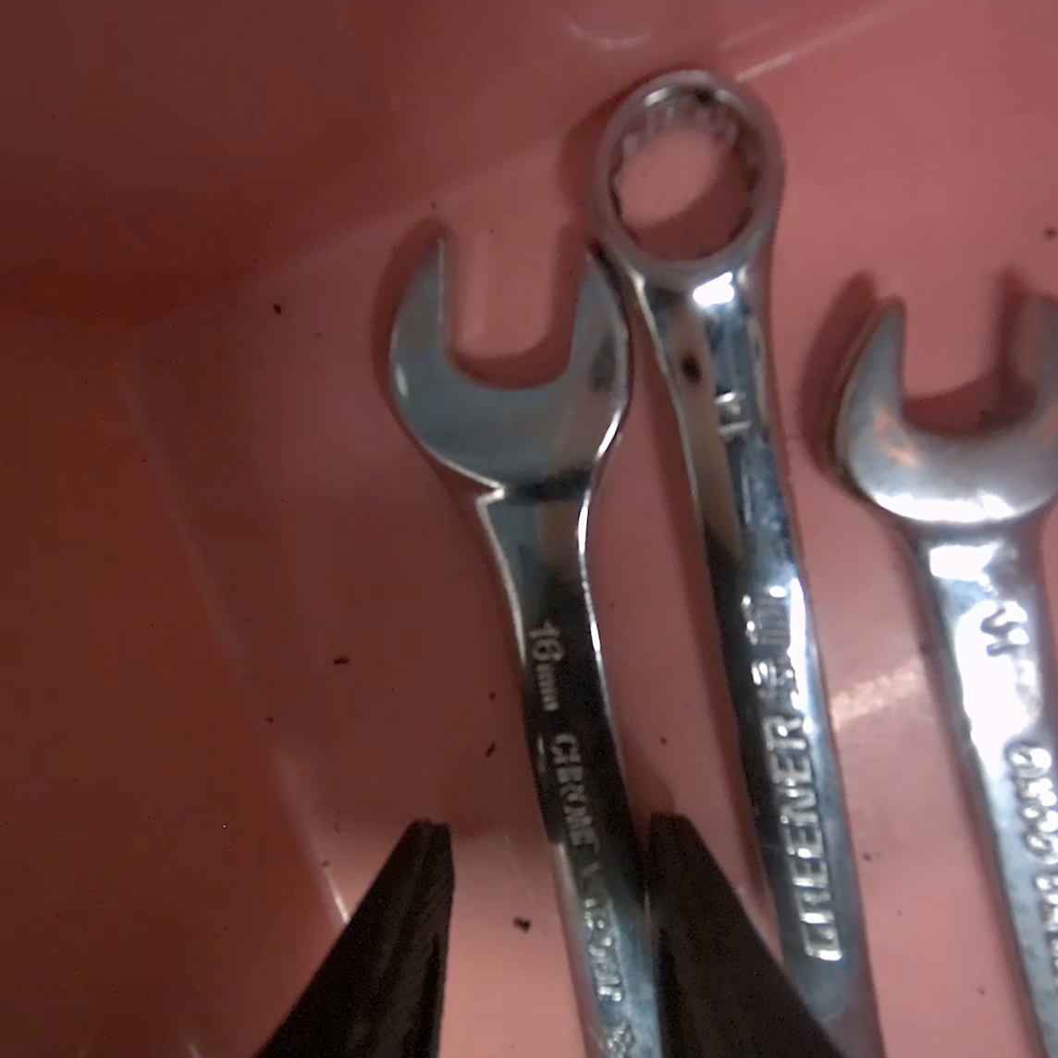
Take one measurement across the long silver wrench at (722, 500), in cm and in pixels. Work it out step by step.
Real size ≈ 10.1 cm
Edge pixels: (675, 73), (764, 870)
Apparent size = √((764 - 675)² + (870 - 73)²) = 802 px
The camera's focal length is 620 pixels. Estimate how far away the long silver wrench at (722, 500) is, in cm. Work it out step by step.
Distance = focal length × real size / apparent size = 620 × 10.1 / 802 = 7.8 cm
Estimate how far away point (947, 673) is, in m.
0.083
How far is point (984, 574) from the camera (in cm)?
7.8
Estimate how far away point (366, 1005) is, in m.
0.061
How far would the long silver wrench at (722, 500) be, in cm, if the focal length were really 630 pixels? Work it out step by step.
Distance = focal length × real size / apparent size = 630 × 10.1 / 802 = 7.9 cm
